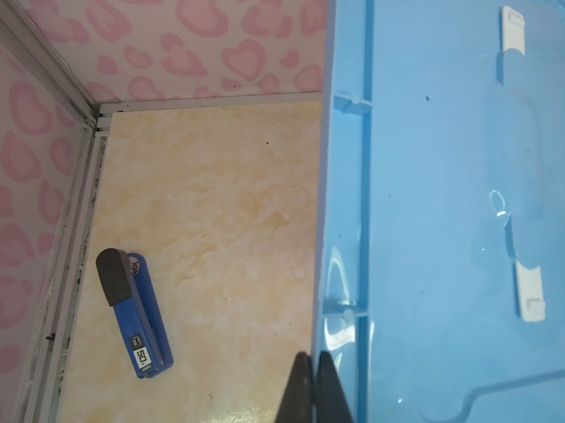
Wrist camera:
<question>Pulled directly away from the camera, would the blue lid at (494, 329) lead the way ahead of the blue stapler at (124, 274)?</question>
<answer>no</answer>
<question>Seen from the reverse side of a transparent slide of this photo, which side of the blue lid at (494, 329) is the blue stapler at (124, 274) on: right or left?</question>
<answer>right</answer>
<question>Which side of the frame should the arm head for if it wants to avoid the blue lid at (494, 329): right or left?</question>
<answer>left</answer>
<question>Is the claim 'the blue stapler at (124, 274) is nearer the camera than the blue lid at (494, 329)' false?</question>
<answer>yes</answer>
